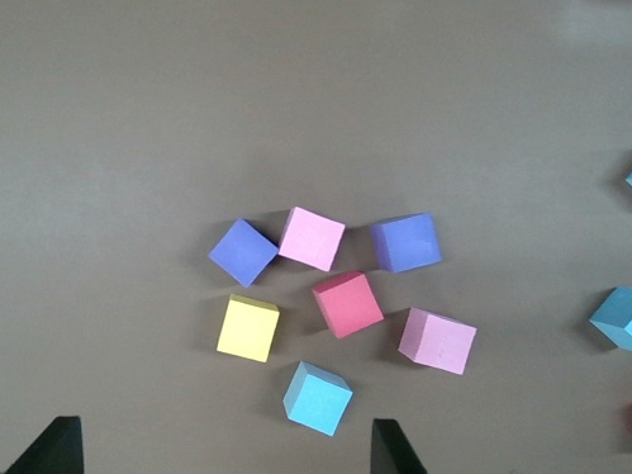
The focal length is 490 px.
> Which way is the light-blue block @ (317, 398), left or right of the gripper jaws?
Right
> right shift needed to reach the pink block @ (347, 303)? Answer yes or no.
Yes
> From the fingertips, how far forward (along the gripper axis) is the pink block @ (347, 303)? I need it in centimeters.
~41.9cm
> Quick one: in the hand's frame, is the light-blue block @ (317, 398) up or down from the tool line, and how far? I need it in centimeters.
13.7cm down
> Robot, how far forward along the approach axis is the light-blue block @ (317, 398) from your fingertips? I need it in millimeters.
~410mm
